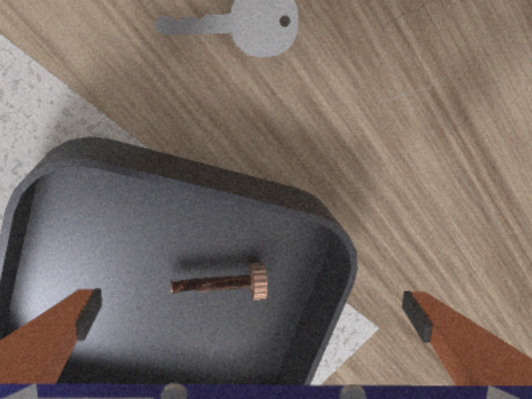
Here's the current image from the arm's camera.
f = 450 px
Ignoring sideways offset, the key at (246,22) is ahead of the fingertips along the gripper's axis by 40 mm.
Measured at the fingertips, my distance to the bolt at (238,280) is 39 mm.
Only counting the approach direction, the tray at (161,247) is forward of the fingertip plane by 39 mm.
Measured in the wrist cam image, the key at (246,22)'s vertical distance from the end effector's aim line is 84 mm up.
Compared with the jaws, the tray at (161,247) is off to the left.
Pointing the fingers straight at the point at (328,154) calls for a shift of 32 mm to the right and 33 mm up.
